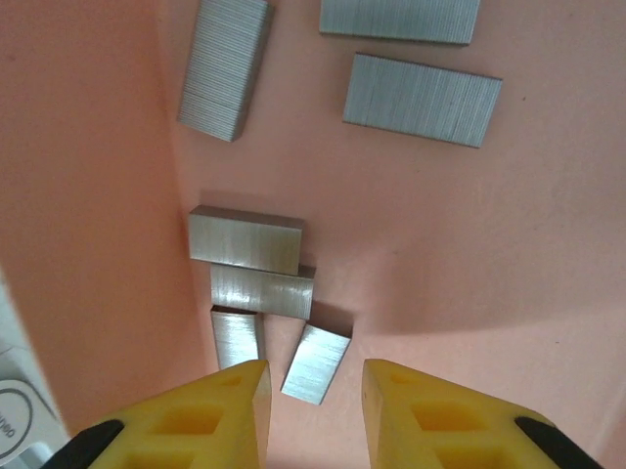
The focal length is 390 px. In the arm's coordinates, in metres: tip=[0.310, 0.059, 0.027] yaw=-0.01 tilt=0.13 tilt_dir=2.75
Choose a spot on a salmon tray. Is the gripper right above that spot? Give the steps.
Salmon tray: at (548, 293)
Where the gripper would land: (319, 348)
Error right in the picture ≈ 0.056 m
Error up in the picture ≈ 0.019 m
Picture right, in the arm's axes = (cos(yaw), sin(yaw)) = (cos(-0.01), sin(-0.01)) = (1.000, -0.010)
Picture up, in the arm's axes = (-sin(yaw), cos(yaw)) = (0.010, 1.000)
Move = error right × picture right + error up × picture up = 0.056 × (1.000, -0.010) + 0.019 × (0.010, 1.000) = (0.056, 0.018) m
Goal = tip + move = (0.310, 0.059) + (0.056, 0.018) = (0.366, 0.077) m
Length of the move = √(0.056² + 0.018²) = 0.059 m
Lined up (within 0.02 m)? 0.059 ≥ 0.02, so no
